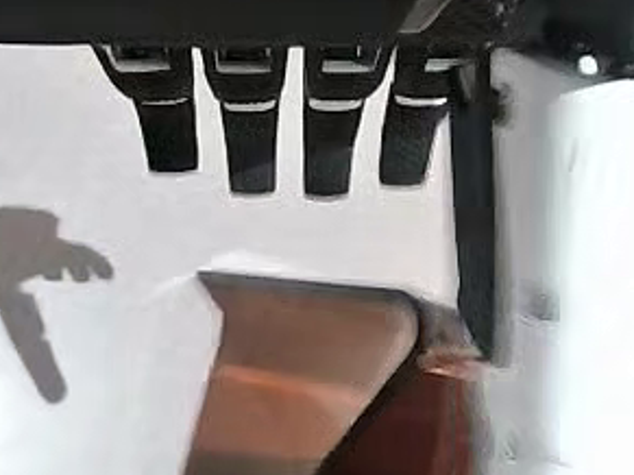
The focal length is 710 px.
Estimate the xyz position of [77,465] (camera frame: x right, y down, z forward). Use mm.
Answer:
(-210, 200, 613)

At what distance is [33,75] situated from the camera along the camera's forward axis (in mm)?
623

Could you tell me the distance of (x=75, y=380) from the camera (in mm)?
618

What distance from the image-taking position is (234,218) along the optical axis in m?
0.717

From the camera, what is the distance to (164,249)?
2.212 ft

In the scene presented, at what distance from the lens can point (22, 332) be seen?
0.599 m

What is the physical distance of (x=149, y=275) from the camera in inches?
26.13

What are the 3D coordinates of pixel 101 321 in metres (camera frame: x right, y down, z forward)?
(-0.196, 0.077, 0.635)

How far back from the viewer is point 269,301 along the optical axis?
0.726m

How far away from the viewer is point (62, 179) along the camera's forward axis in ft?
2.061

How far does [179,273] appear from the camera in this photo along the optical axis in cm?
68.0

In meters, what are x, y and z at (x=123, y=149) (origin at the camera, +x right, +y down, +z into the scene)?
(-0.184, -0.083, 0.661)
